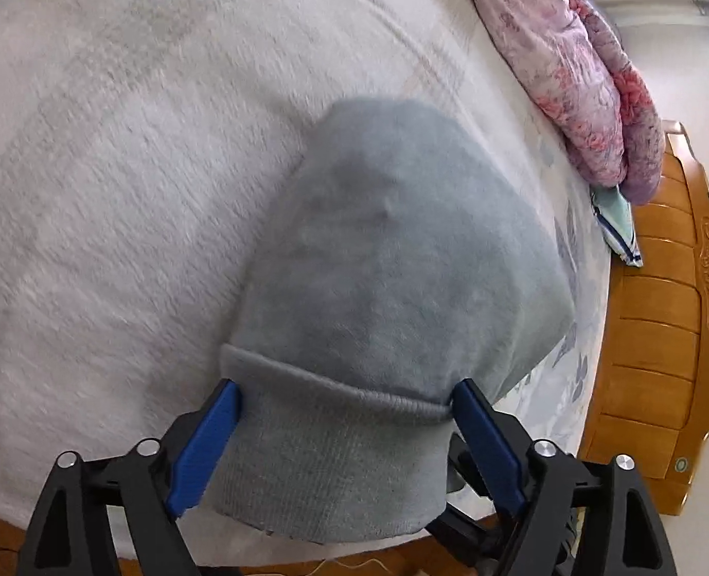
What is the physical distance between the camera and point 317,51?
0.642 feet

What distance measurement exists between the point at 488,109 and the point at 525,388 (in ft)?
1.502

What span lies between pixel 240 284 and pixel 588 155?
2.648 feet

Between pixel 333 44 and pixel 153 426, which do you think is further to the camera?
pixel 333 44

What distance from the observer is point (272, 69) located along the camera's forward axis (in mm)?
177

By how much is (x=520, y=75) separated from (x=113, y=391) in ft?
2.206

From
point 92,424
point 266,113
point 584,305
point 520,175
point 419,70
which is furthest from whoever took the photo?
point 584,305

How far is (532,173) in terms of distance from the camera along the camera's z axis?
0.453 metres

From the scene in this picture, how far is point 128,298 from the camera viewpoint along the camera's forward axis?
13.6 centimetres

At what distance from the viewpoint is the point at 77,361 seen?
0.380ft

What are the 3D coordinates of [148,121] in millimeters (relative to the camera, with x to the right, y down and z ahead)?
(-116, -97, 133)

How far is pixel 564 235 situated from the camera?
568mm

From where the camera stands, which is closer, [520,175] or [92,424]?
[92,424]

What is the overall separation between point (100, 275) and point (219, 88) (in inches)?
5.25

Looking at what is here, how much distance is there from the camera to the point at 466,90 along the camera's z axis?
0.328 m

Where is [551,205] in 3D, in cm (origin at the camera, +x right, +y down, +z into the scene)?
(38.5, -16.4, 51.3)

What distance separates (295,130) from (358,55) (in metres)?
0.110

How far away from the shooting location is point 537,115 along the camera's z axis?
0.478 metres

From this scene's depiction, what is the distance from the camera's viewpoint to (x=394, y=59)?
0.245 meters

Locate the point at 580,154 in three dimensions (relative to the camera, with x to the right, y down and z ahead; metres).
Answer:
(0.558, -0.336, 0.576)

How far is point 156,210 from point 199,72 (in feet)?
0.312

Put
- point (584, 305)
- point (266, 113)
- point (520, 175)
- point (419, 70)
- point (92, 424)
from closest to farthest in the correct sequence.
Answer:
point (92, 424)
point (266, 113)
point (419, 70)
point (520, 175)
point (584, 305)
